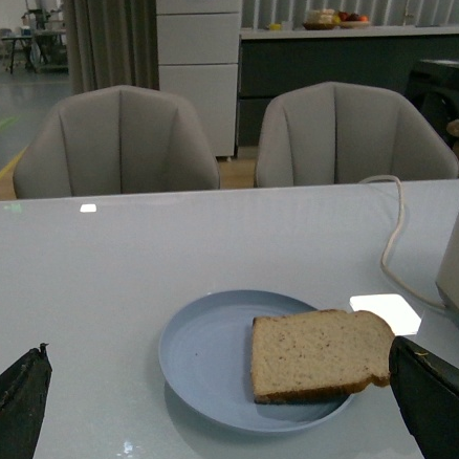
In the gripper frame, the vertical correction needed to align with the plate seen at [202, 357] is 24.8 cm down.
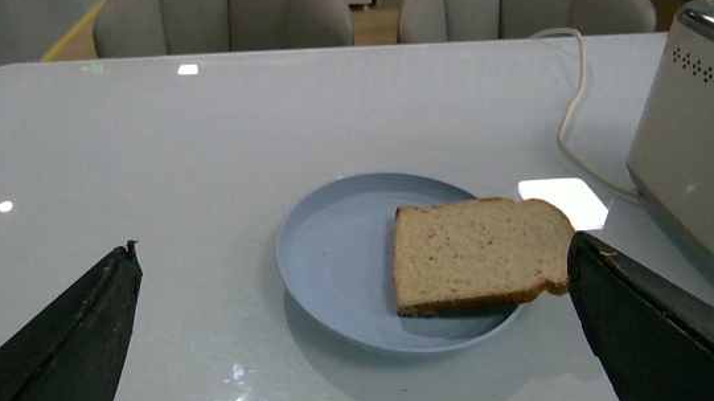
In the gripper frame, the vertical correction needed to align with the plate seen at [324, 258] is 24.9 cm down.
